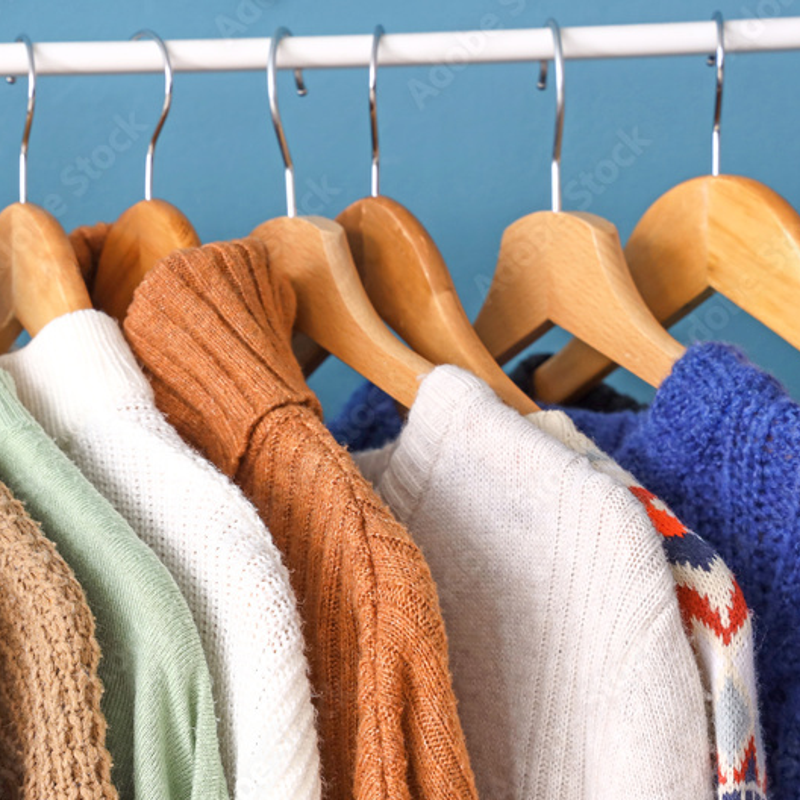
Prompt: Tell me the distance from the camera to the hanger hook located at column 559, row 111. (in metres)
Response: 0.793

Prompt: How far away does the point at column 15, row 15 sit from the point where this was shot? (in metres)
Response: 1.043

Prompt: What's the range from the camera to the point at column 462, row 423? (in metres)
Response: 0.696

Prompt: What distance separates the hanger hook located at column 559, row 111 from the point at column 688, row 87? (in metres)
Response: 0.307

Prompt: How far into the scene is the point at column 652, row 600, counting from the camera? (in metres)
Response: 0.621

